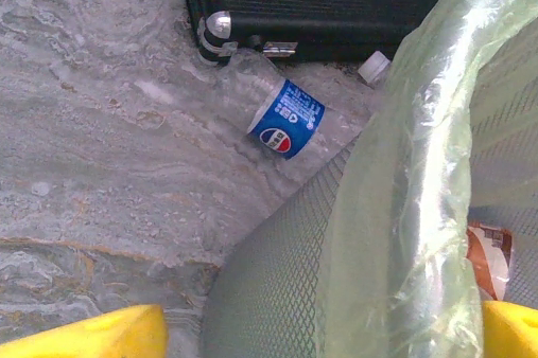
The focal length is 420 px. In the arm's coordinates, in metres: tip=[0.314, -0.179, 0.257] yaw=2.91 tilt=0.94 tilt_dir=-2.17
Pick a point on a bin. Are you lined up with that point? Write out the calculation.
Bin: pixel (413, 233)
Spot straight below the gripper: (317, 326)
Error right in the image ≈ -0.001 m
Error up in the image ≈ 0.012 m
Image right, in the arm's axes = (cos(yaw), sin(yaw)) = (cos(2.91), sin(2.91)) = (-0.973, 0.230)
Image up, in the arm's axes = (-sin(yaw), cos(yaw)) = (-0.230, -0.973)
Move = error right × image right + error up × image up = -0.001 × (-0.973, 0.230) + 0.012 × (-0.230, -0.973) = (-0.002, -0.012) m
Target = tip + move = (0.314, -0.179) + (-0.002, -0.012) = (0.312, -0.191) m
Distance to move = √((-0.002)² + (-0.012)²) = 0.012 m
Lined up (within 0.02 m)? 0.012 < 0.02, so yes
